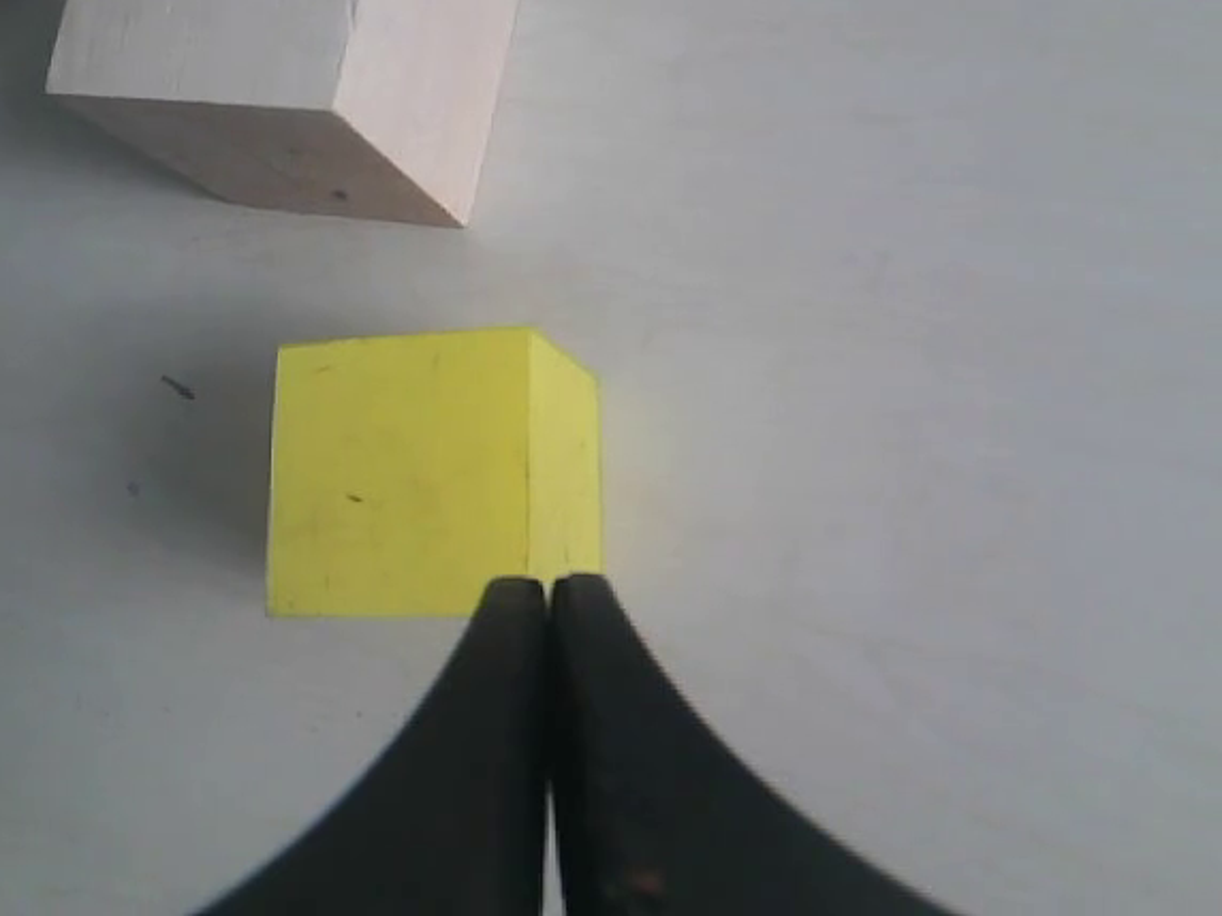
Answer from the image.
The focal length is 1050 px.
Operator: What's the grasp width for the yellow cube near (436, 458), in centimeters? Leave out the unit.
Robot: 7.9
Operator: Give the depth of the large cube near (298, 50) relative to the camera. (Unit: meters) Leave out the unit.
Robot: 0.227
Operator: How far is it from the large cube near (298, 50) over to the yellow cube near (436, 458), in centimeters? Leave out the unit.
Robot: 9.3
